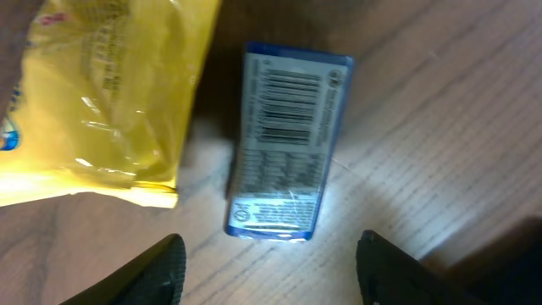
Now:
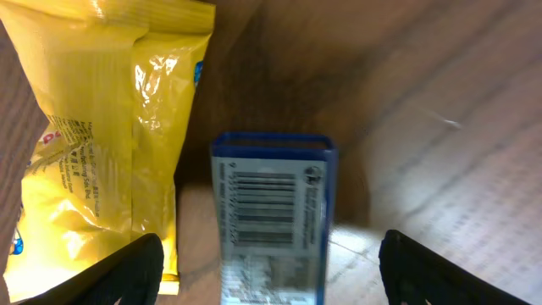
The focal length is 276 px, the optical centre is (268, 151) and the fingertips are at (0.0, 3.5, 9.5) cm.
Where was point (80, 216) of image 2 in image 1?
[92, 108]
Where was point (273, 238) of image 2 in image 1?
[292, 135]
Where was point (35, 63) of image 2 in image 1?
out of view
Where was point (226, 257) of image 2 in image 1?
[248, 152]
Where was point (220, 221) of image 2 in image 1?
[247, 118]
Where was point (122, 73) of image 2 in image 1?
out of view
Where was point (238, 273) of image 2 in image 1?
[256, 168]
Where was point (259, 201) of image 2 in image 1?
[286, 99]
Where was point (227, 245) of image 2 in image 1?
[251, 141]
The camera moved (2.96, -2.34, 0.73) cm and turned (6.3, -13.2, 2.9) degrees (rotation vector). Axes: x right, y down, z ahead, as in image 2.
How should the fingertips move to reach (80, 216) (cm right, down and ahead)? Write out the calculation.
In image 1: (92, 108)
Lens distortion: small
Corrected for the turn = (92, 108) rotated by (-6.3, 13.2, -2.9) degrees = (171, 148)
Shift in x = 171 - 80 = 91 px
Pixels from centre = 171 - 268 = -97 px
Depth = (focal length · move right - pixels from centre · move ahead) / shift = (276 · 2.96 - (-97) · 0.73) / 91 = (816.96 - (-70.81)) / 91 = 887.77 / 91 = 9.8 cm
Right of the camera ≈ -6.8 cm
Down from the camera ≈ 2.3 cm
Offset = (right, down, depth) - fingertips = (-6.8, 2.3, 9.8) - (0.0, 3.5, 9.5) = (-6.8, -1.2, 0.3) cm
Between the fingers? no
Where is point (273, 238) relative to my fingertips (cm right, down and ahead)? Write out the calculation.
In image 1: (292, 135)
Lens distortion: small
Corrected for the turn = (292, 135) rotated by (-6.3, 13.2, -2.9) degrees = (358, 163)
Shift in x = 358 - 273 = 85 px
Pixels from centre = 358 - 268 = 90 px
Depth = (focal length · move right - pixels from centre · move ahead) / shift = (276 · 2.96 - 90 · 0.73) / 85 = (816.96 - 65.7) / 85 = 751.26 / 85 = 8.8 cm
Right of the camera = (x - centre x) · depth / focal length = (273 - 268) · 8.8 / 276 = 0.2 cm
Down from the camera = (y - centre y) · depth / focal length = (238 - 151) · 8.8 / 276 = 2.8 cm
Offset = (right, down, depth) - fingertips = (0.2, 2.8, 8.8) - (0.0, 3.5, 9.5) = (0.2, -0.7, -0.7) cm
Between the fingers? yes
